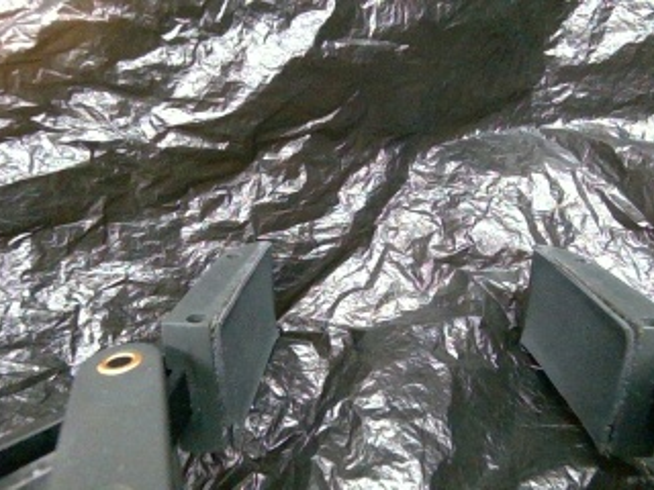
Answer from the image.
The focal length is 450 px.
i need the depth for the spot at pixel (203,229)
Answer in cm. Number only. 15.5
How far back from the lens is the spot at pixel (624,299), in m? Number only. 0.078
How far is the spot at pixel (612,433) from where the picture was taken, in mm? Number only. 79
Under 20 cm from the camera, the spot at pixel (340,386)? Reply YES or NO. YES.
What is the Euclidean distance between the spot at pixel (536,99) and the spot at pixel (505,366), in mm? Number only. 91
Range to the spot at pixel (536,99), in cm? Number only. 14.7
